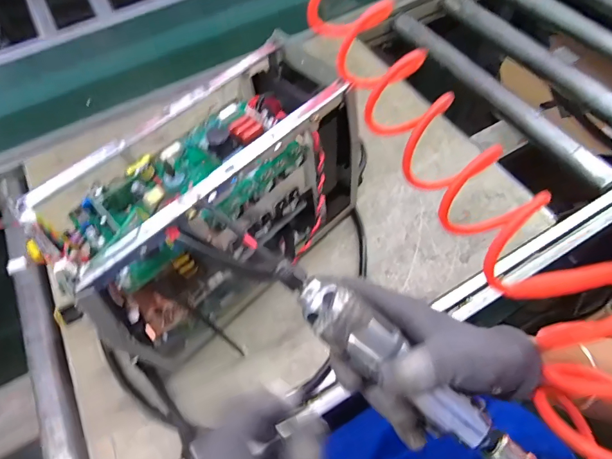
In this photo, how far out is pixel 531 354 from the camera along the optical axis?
0.267m

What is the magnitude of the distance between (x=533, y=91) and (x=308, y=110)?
849 millimetres

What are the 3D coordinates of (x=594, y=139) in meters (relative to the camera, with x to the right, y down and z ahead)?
(0.674, -0.209, 0.852)

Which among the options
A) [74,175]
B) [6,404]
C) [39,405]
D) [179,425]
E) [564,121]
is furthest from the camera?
[564,121]

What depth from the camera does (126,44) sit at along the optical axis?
95.9cm

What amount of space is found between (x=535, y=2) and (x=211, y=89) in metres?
0.920

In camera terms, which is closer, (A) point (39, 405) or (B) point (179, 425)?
(B) point (179, 425)

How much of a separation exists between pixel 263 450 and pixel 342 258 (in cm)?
33.4

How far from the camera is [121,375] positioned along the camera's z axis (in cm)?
48.5

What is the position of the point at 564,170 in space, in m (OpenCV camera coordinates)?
(0.460, -0.104, 0.651)

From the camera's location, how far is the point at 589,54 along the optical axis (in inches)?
33.53

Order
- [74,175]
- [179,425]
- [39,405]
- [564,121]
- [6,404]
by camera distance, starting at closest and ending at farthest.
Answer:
[74,175]
[179,425]
[39,405]
[6,404]
[564,121]

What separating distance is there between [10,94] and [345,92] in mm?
922

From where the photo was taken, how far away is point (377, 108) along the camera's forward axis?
0.728 meters

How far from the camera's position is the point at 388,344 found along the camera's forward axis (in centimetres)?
25.5

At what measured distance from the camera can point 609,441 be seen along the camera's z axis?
0.329 meters

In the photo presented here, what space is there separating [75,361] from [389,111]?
658mm

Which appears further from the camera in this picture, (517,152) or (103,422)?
(517,152)

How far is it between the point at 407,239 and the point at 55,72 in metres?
0.943

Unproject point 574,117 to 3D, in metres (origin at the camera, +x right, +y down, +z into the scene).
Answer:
(0.642, -0.266, 0.873)

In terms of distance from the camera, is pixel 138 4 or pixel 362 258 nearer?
pixel 362 258

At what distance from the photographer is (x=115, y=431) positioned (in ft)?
1.510

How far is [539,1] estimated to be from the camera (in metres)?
0.893
